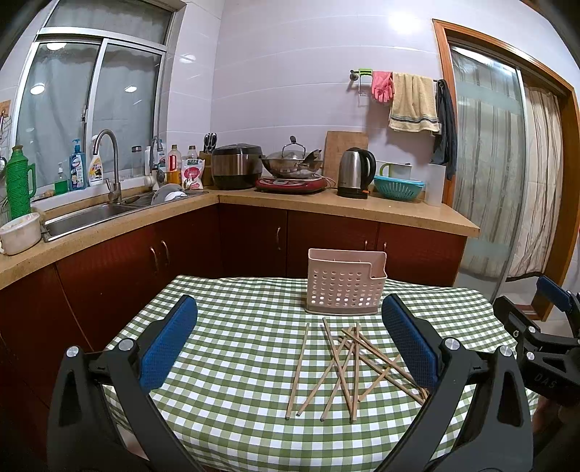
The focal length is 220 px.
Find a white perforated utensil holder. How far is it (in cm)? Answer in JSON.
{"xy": [345, 281], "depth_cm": 47.5}
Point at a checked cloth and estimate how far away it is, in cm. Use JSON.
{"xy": [224, 394], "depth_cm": 28.8}
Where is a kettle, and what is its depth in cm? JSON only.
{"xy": [357, 169], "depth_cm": 94.6}
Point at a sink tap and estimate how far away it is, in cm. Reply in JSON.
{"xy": [113, 192], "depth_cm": 84.0}
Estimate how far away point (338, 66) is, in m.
1.11
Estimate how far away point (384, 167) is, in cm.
104.1
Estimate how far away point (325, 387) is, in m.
0.31
